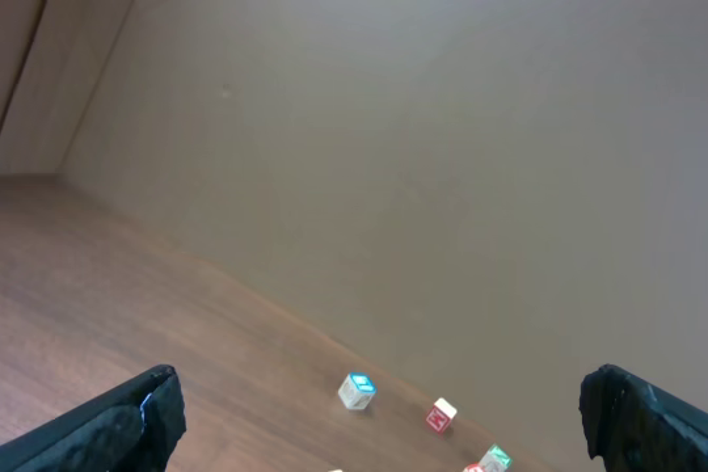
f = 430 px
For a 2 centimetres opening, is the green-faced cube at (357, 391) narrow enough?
no
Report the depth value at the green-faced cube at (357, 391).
about 51.5 centimetres
